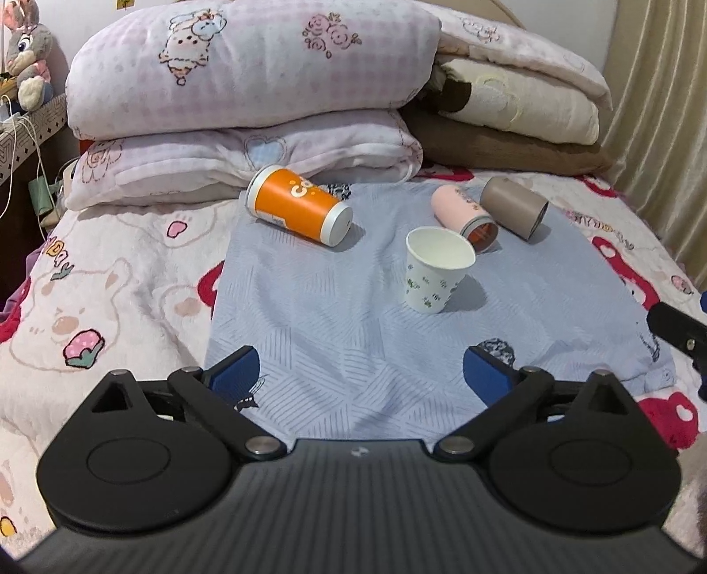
Give me the range from the camera to pixel x=340, y=28. It's roughly 0.387m from the lens.
If you stretched a string from pixel x=340, y=28 straight to pixel x=518, y=409, how long would it be? It comes to 0.509m.
Tell me if pixel x=191, y=290 is farther away than pixel x=394, y=512. True or false? True.
What's the depth to pixel x=368, y=80? Around 0.451m.
Where along the depth axis is pixel x=372, y=30, counting from the camera? I'd estimate 0.399m.
Determine the distance from pixel x=372, y=30 to pixel x=191, y=290. I'd say 0.460m.
Does the camera see pixel x=518, y=409 at a greater distance than pixel x=611, y=204? True or false? False.
